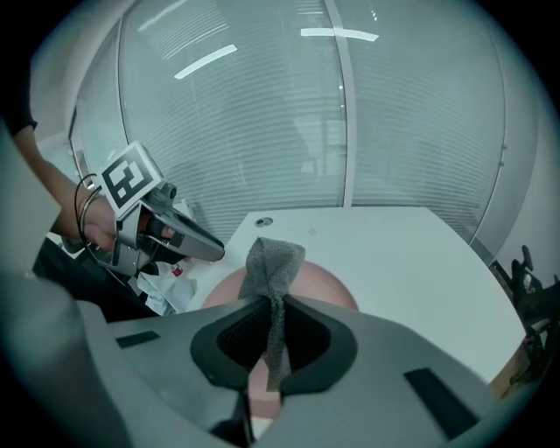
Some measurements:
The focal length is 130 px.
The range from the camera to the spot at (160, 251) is 6.5 inches.
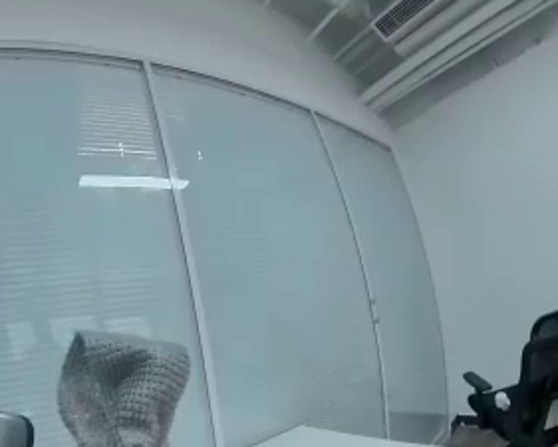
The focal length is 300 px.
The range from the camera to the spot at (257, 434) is 36.2 inches.
